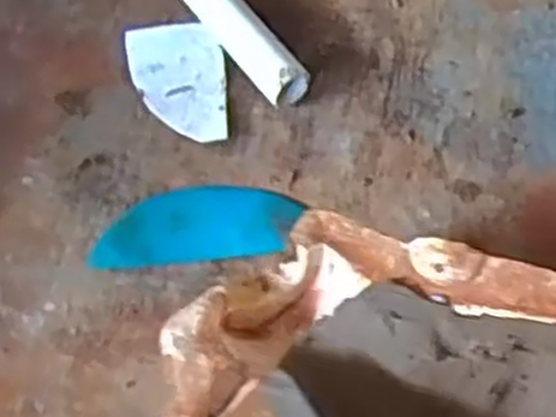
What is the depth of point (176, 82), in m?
0.530
